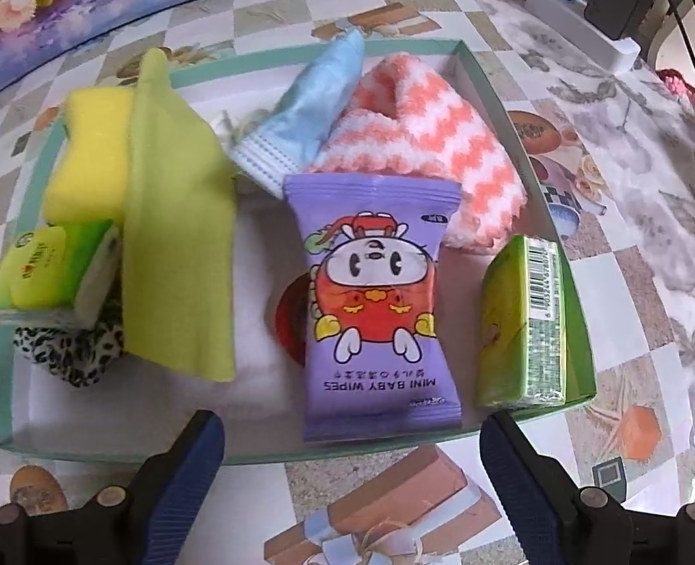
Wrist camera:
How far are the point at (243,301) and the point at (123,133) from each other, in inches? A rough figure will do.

Approximately 4 in.

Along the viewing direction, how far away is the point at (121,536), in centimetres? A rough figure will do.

Its depth is about 6 cm.

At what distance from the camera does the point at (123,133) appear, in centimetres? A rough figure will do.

About 17 cm.

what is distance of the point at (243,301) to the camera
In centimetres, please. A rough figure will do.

Close to 19 cm.

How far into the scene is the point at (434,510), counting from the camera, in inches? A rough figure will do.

Somewhere near 6 in.

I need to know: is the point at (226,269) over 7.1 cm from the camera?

Yes

